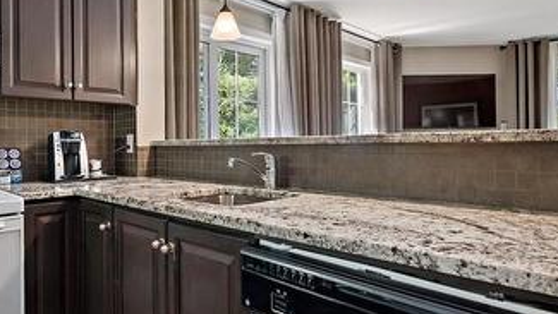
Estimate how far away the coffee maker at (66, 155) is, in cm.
238.9
